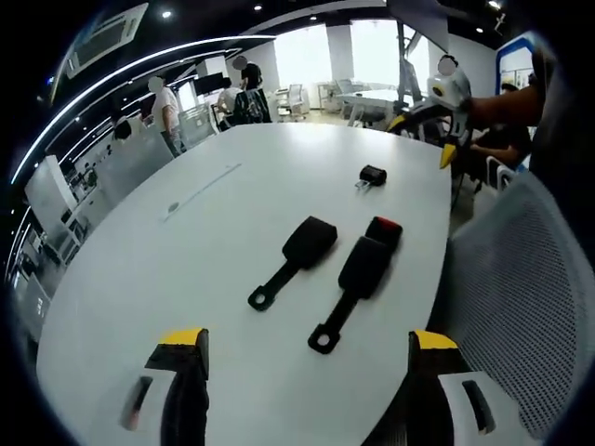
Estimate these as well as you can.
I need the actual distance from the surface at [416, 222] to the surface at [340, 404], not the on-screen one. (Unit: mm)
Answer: About 298 millimeters, straight-line.
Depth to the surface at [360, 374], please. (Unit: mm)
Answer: Roughly 168 millimeters.
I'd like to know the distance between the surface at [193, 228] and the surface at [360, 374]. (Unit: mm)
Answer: Approximately 383 millimeters.
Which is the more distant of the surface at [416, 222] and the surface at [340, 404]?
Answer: The surface at [416, 222] is deeper.
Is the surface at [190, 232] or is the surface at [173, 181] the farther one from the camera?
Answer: The surface at [173, 181] sits farther back.
